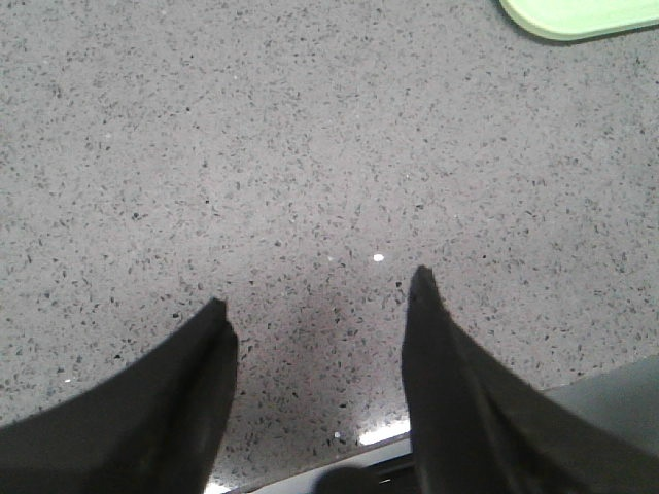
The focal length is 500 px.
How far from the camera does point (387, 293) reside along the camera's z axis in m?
0.24

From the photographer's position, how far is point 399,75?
0.28 meters

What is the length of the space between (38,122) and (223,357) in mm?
208

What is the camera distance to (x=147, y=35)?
278mm

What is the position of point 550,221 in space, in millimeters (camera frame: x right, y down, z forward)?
(110, -1, 254)

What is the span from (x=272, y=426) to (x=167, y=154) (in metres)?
0.14

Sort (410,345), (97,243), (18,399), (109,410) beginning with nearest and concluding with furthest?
(109,410)
(410,345)
(18,399)
(97,243)

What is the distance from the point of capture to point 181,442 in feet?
0.27

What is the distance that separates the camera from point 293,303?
0.23 meters

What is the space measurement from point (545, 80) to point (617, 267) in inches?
4.28

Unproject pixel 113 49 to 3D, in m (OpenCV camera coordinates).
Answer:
(-0.116, -0.093, 0.273)

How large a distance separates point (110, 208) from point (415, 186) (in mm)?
149

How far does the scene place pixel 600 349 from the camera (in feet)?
0.76

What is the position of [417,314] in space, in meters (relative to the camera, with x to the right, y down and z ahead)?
(0.021, 0.022, 0.122)

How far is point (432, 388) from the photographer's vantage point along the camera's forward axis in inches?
4.12

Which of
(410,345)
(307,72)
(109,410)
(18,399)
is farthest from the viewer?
(307,72)

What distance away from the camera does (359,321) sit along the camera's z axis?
0.23 metres

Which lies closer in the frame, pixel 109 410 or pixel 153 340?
pixel 109 410

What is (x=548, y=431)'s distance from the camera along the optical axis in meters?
0.07

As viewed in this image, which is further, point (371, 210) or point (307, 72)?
point (307, 72)

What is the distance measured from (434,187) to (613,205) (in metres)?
0.09

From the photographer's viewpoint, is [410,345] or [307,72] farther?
[307,72]

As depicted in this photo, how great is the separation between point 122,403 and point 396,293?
0.17 meters
